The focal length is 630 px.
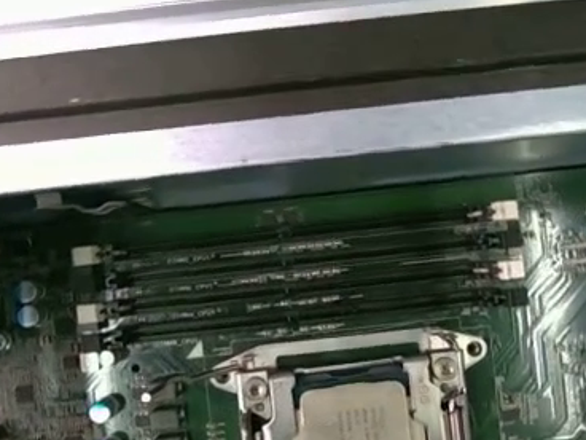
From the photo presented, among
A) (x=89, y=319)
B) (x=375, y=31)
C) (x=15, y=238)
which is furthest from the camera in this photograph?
(x=15, y=238)

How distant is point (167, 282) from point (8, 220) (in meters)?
0.059

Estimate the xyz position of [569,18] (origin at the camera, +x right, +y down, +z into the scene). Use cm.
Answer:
(3.8, -2.7, 8.6)

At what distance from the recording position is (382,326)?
0.232 metres

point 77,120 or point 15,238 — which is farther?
point 15,238

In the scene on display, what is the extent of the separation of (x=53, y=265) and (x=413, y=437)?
147 millimetres

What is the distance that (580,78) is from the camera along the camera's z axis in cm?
8.6

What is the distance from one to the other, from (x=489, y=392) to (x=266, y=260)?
0.096m

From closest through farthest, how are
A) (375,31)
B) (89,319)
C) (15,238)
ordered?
(375,31) < (89,319) < (15,238)

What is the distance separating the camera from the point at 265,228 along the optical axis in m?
0.236

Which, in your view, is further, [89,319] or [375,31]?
[89,319]

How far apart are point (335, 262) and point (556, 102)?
0.152 meters

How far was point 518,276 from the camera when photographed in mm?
217

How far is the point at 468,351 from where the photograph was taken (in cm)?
23.3

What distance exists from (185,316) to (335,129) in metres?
0.162

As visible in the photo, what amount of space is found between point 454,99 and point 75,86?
0.052 m

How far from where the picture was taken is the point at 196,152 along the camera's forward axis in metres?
0.088

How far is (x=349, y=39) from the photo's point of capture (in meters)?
0.087

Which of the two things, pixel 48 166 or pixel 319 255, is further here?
pixel 319 255

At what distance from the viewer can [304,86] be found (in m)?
0.088

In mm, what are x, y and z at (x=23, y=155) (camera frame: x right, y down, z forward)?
(-37, -9, 89)

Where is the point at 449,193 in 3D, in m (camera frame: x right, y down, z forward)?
(0.058, -0.010, 0.234)

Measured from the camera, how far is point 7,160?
89 mm
